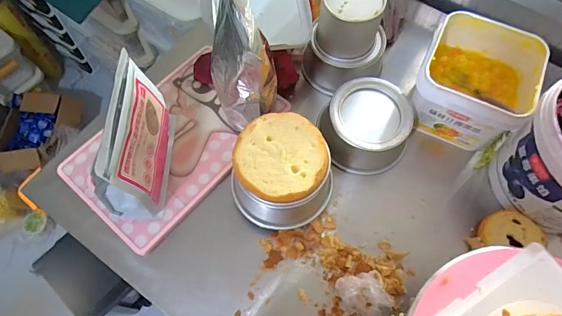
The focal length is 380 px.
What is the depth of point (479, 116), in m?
0.580
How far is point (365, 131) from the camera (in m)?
0.609
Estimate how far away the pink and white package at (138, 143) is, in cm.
56.6
